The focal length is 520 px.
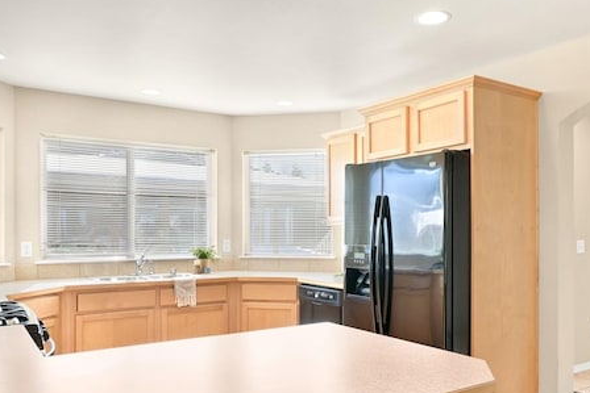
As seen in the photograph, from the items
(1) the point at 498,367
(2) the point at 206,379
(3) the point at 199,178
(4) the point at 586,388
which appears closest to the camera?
(2) the point at 206,379

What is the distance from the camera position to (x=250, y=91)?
435 centimetres

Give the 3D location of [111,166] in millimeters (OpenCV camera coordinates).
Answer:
(-1662, -267, 4809)

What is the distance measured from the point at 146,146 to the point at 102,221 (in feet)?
2.65

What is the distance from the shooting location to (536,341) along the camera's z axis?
3071 mm

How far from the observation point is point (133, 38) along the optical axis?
3195 mm

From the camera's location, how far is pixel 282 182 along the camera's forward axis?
521 cm

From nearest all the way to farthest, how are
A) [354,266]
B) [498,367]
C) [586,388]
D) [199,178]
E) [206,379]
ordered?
[206,379], [498,367], [354,266], [586,388], [199,178]

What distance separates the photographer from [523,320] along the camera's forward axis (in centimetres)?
303

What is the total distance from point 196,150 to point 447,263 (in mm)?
3126

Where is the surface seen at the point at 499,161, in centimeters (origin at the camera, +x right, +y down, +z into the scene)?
(120, -21, 297)

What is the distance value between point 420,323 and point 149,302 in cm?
235

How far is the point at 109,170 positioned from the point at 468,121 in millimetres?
3274

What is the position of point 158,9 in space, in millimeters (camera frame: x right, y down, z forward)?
(-699, -960, 2772)

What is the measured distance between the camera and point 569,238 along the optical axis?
10.1 feet

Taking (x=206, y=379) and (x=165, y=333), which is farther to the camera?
(x=165, y=333)

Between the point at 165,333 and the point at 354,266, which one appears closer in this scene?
the point at 354,266

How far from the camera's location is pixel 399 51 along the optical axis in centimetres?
331

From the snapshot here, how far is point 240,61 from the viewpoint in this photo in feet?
11.8

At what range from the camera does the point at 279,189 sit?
17.1ft

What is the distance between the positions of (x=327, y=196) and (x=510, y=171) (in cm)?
193

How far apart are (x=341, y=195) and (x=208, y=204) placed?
1498 mm

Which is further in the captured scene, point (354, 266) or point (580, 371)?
point (580, 371)
